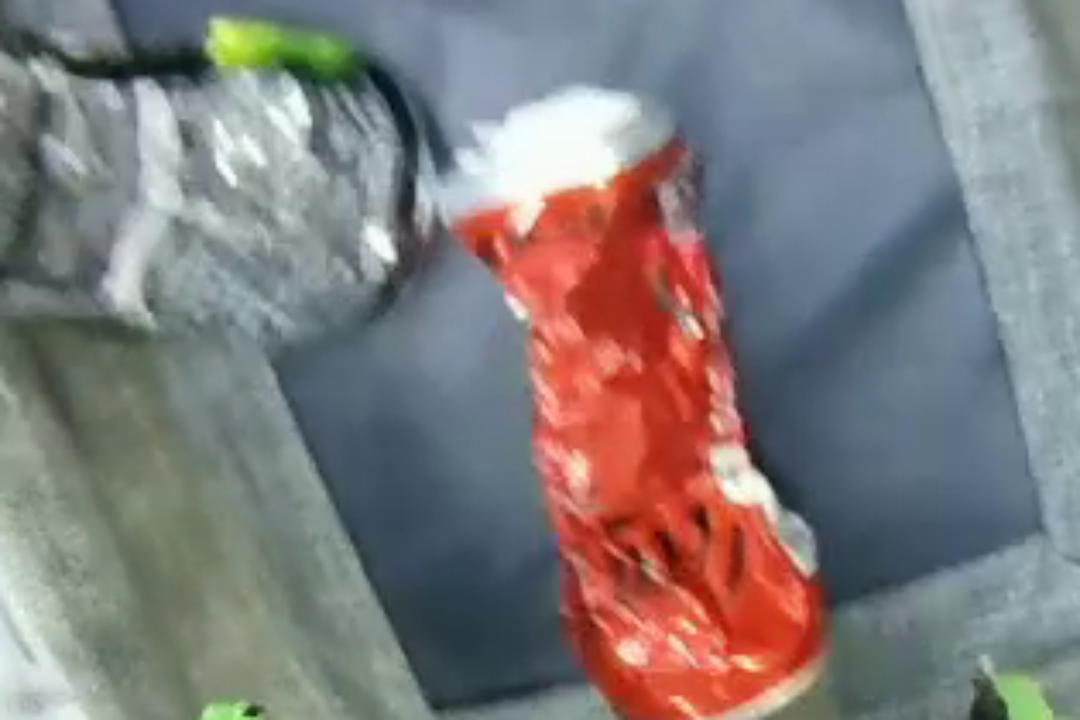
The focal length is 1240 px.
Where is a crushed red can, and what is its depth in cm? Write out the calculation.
Location: (690, 570)
Endpoints: (537, 445), (736, 382)
Size in the image = √((736 - 537)² + (445 - 382)²) = 209 px
Physical size ≈ 4.0 cm
Distance from the camera = focal length · physical size / size in the image = 1240 · 4.0 / 209 = 23.7 cm
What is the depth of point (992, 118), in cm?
24.9
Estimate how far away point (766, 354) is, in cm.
27.3
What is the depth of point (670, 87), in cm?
25.7
